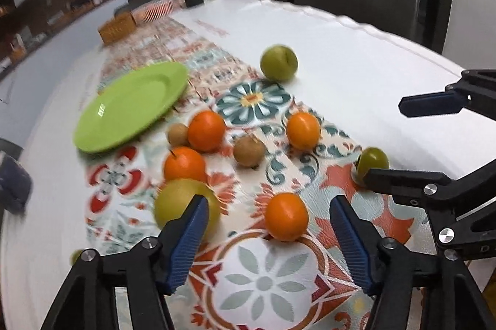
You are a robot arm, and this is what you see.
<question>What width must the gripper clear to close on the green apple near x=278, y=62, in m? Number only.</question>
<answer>0.049</answer>
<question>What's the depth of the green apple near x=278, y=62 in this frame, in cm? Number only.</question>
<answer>26.8</answer>
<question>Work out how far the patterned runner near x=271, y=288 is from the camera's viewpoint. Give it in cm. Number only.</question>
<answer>13.2</answer>
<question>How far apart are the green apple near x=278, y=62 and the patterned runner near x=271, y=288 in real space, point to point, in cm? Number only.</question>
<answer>24.1</answer>
